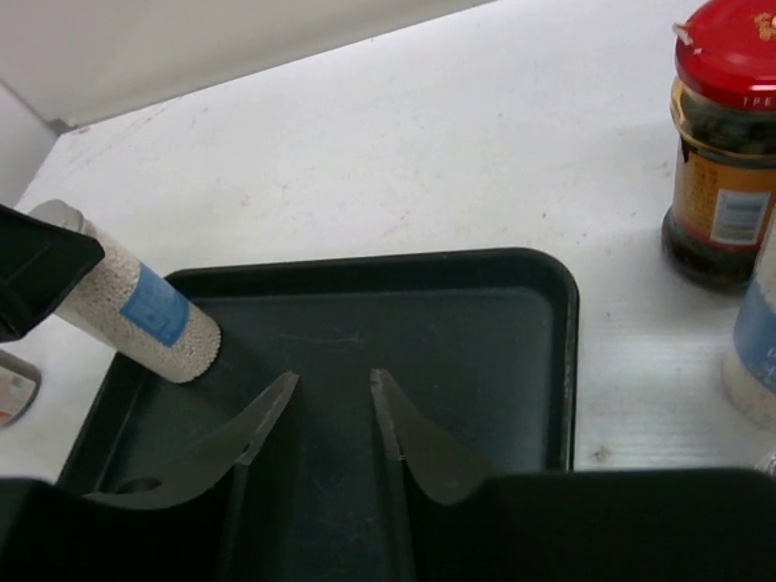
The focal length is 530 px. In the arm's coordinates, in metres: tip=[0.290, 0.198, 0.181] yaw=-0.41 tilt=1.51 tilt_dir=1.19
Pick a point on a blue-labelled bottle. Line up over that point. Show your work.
Blue-labelled bottle: pixel (756, 337)
Spot straight below the gripper: (476, 519)
Offset right in the picture ≈ 0.131 m
Offset up in the picture ≈ 0.035 m
Picture right, in the arm's axes = (cos(yaw), sin(yaw)) = (cos(-0.41), sin(-0.41)) = (0.917, -0.399)
Picture up, in the arm's axes = (-sin(yaw), cos(yaw)) = (0.399, 0.917)
Move = offset right · picture right + offset up · picture up = 0.131 · (0.917, -0.399) + 0.035 · (0.399, 0.917) = (0.134, -0.020) m
Target = tip + move = (0.290, 0.198) + (0.134, -0.020) = (0.424, 0.178) m
Length of the move = √(0.134² + (-0.020)²) = 0.135 m
Already lined up (within 0.02 m)? 0.135 ≥ 0.02, so no
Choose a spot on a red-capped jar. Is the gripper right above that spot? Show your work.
Red-capped jar: pixel (722, 151)
Spot straight below the gripper: (476, 519)
Offset right in the picture ≈ 0.139 m
Offset up in the picture ≈ 0.095 m
Picture right, in the arm's axes = (cos(yaw), sin(yaw)) = (cos(-0.41), sin(-0.41)) = (0.917, -0.399)
Picture up, in the arm's axes = (-sin(yaw), cos(yaw)) = (0.399, 0.917)
Move = offset right · picture right + offset up · picture up = 0.139 · (0.917, -0.399) + 0.095 · (0.399, 0.917) = (0.165, 0.032) m
Target = tip + move = (0.290, 0.198) + (0.165, 0.032) = (0.455, 0.230) m
Length of the move = √(0.165² + 0.032²) = 0.168 m
Lined up (within 0.02 m)? 0.168 ≥ 0.02, so no
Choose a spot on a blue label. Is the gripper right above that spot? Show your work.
Blue label: pixel (137, 304)
Spot straight below the gripper: (476, 519)
Offset right in the picture ≈ -0.177 m
Offset up in the picture ≈ 0.132 m
Picture right, in the arm's axes = (cos(yaw), sin(yaw)) = (cos(-0.41), sin(-0.41)) = (0.917, -0.399)
Picture up, in the arm's axes = (-sin(yaw), cos(yaw)) = (0.399, 0.917)
Move = offset right · picture right + offset up · picture up = -0.177 · (0.917, -0.399) + 0.132 · (0.399, 0.917) = (-0.110, 0.192) m
Target = tip + move = (0.290, 0.198) + (-0.110, 0.192) = (0.180, 0.390) m
Length of the move = √((-0.110)² + 0.192²) = 0.221 m
Lined up (within 0.02 m)? 0.221 ≥ 0.02, so no
